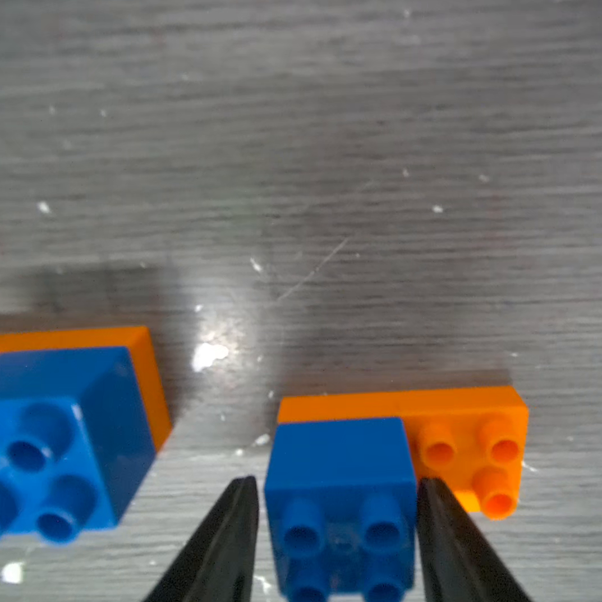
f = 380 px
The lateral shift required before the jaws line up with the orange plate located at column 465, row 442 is 2.8 cm to the right.
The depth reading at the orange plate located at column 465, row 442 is 9.4 cm.
